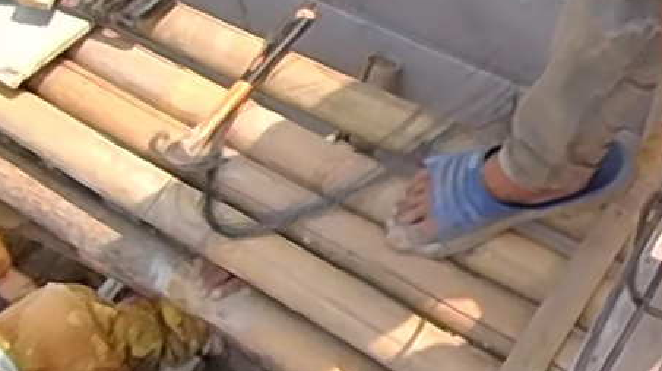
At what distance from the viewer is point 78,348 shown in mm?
1238

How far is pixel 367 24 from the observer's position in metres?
1.611

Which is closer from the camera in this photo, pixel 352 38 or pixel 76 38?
pixel 76 38

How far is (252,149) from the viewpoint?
125.4 centimetres

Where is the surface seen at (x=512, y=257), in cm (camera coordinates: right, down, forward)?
(21.5, 8.6, 107.9)

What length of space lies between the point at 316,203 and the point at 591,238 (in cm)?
34.3

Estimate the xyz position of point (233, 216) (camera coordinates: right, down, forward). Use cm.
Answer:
(-12.4, 4.0, 117.0)

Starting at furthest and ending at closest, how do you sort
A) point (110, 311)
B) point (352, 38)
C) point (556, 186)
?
1. point (352, 38)
2. point (110, 311)
3. point (556, 186)

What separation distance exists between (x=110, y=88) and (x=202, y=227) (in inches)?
12.26

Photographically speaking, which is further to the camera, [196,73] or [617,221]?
[196,73]

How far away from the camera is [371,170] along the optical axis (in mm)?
1176

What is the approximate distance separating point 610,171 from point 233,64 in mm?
578

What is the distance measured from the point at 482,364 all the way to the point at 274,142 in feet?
1.417

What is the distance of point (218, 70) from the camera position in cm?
138.5

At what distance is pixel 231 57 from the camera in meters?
1.342

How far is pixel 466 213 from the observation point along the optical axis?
105.3 cm

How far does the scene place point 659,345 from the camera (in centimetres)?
68.9

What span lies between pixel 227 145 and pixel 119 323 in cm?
30.8

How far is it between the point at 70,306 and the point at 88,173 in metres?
0.181

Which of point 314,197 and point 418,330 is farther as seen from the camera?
point 314,197

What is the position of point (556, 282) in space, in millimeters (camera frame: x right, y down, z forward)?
(258, 112, 1039)

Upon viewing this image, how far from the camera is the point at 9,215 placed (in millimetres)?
2300

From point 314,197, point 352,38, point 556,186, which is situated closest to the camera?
point 556,186
